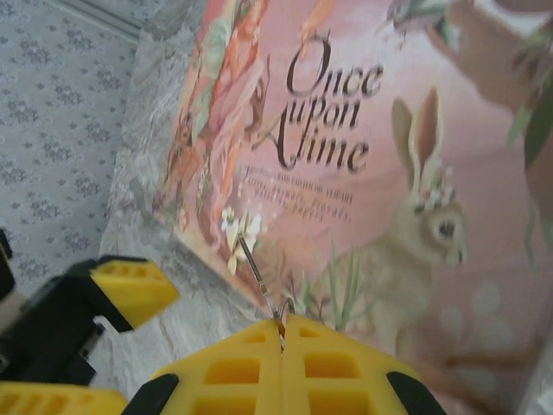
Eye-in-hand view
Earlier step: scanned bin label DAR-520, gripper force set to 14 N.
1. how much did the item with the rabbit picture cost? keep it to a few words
Can't tell from the photo
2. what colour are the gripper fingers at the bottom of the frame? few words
Yellow
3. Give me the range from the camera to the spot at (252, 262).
Approximately 6.1 inches.
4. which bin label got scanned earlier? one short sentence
The scanned bin label was DAR-520.
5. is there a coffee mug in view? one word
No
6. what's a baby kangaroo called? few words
A joey
